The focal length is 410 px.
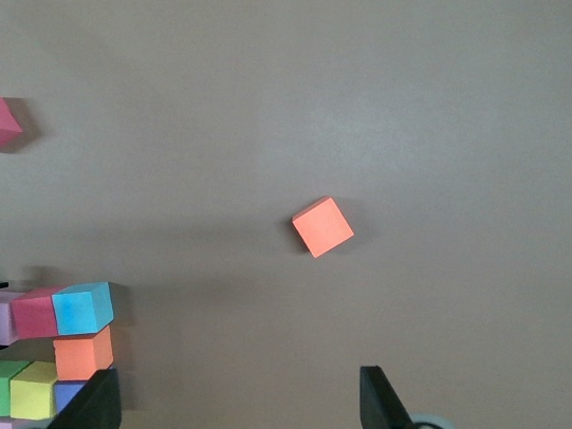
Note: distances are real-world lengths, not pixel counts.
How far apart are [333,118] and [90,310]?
17.44 inches

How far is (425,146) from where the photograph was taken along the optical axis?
0.601 meters

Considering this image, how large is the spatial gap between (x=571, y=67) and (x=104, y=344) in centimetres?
78.9

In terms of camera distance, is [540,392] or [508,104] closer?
[508,104]

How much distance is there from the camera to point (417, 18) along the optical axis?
58.6 cm

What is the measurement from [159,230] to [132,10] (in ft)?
1.060

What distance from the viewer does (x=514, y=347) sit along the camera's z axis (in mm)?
628

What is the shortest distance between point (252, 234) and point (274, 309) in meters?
0.121

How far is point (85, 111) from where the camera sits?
597 mm

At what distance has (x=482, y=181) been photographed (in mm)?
606

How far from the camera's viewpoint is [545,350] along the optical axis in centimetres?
62.8

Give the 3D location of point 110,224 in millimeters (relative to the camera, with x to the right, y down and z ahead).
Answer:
(-269, 15, 613)

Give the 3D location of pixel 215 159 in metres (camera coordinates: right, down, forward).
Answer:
(-0.105, -0.082, 0.604)

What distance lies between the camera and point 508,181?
60.5 centimetres

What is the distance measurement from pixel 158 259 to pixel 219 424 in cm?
28.4

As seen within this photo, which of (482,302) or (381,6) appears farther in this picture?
(482,302)

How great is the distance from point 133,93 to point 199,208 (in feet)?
0.639

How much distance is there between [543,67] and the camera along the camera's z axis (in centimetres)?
59.1

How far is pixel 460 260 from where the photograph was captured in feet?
2.022

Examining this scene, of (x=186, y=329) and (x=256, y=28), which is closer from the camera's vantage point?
(x=256, y=28)

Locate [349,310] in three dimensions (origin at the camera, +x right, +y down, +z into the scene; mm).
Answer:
(96, 146, 624)
